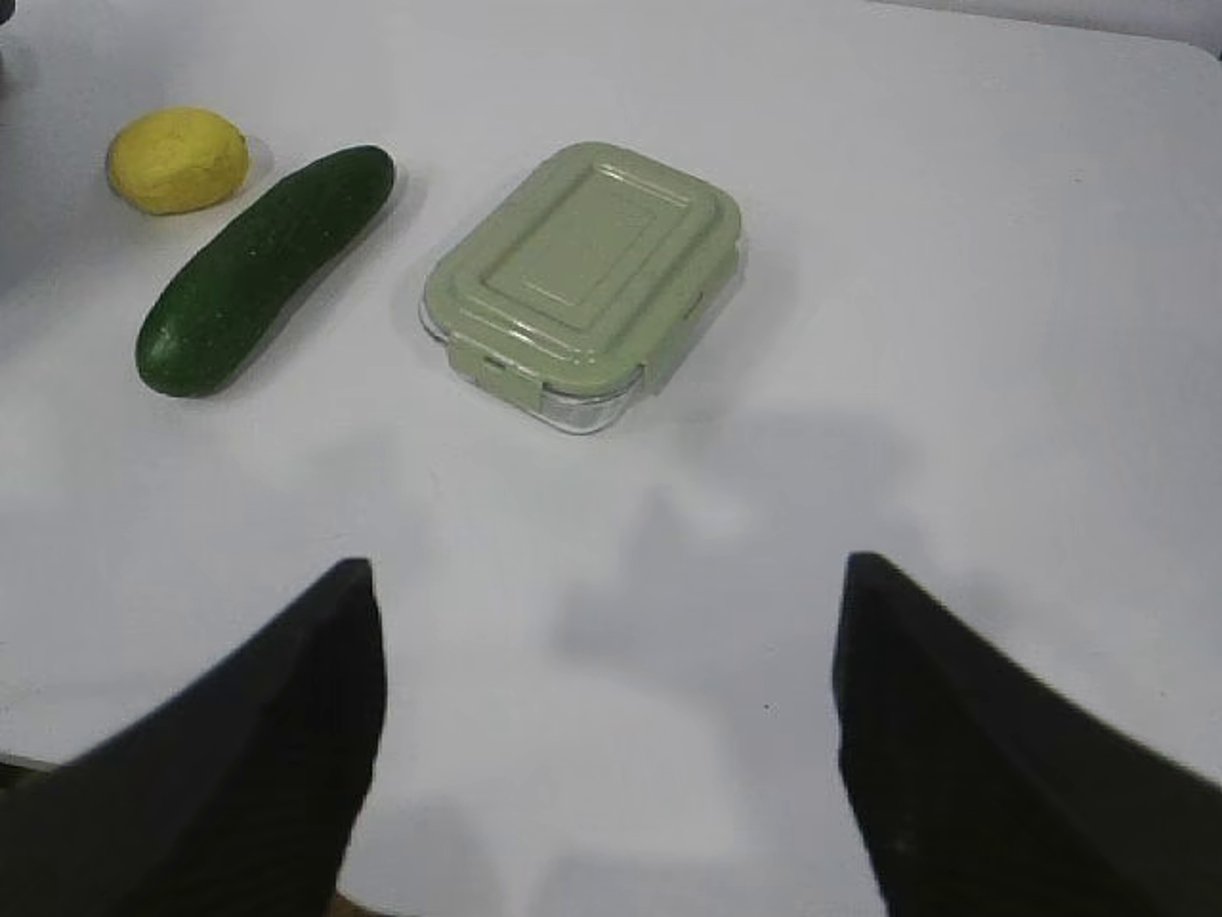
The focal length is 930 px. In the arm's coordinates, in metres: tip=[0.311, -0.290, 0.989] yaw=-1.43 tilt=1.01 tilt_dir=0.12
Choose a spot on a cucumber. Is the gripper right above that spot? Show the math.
Cucumber: at (222, 304)
Going straight down, the gripper lands at: (574, 880)
Offset right in the image ≈ -0.155 m
Offset up in the image ≈ 0.228 m
Image right, in the arm's axes = (cos(yaw), sin(yaw)) = (cos(-1.43), sin(-1.43)) = (0.140, -0.990)
Image up, in the arm's axes = (-sin(yaw), cos(yaw)) = (0.990, 0.140)
Move = offset right × image right + offset up × image up = -0.155 × (0.140, -0.990) + 0.228 × (0.990, 0.140) = (0.204, 0.185) m
Target = tip + move = (0.311, -0.290) + (0.204, 0.185) = (0.515, -0.105) m
Distance to move = √(0.204² + 0.185²) = 0.275 m
Lined up (within 0.02 m)? 0.275 ≥ 0.02, so no
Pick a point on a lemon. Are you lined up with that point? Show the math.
Lemon: at (176, 161)
Going straight down, the gripper lands at: (574, 880)
Offset right in the image ≈ -0.198 m
Offset up in the image ≈ 0.325 m
Image right, in the arm's axes = (cos(yaw), sin(yaw)) = (cos(-1.43), sin(-1.43)) = (0.140, -0.990)
Image up, in the arm's axes = (-sin(yaw), cos(yaw)) = (0.990, 0.140)
Move = offset right × image right + offset up × image up = -0.198 × (0.140, -0.990) + 0.325 × (0.990, 0.140) = (0.294, 0.242) m
Target = tip + move = (0.311, -0.290) + (0.294, 0.242) = (0.605, -0.048) m
Distance to move = √(0.294² + 0.242²) = 0.381 m
Lined up (within 0.02 m)? 0.381 ≥ 0.02, so no
